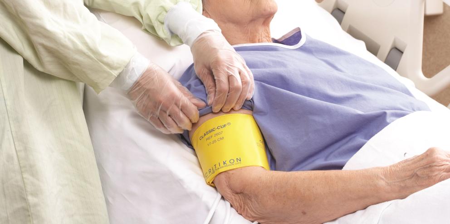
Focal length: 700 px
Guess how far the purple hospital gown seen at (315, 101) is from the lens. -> 1164 millimeters from the camera.
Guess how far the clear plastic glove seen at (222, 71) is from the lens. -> 1157 millimeters from the camera.
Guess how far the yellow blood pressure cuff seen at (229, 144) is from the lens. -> 1124 millimeters from the camera.
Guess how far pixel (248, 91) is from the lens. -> 1161 millimeters from the camera.
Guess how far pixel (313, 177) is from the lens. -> 1073 millimeters from the camera.
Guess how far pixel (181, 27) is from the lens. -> 1247 millimeters from the camera.
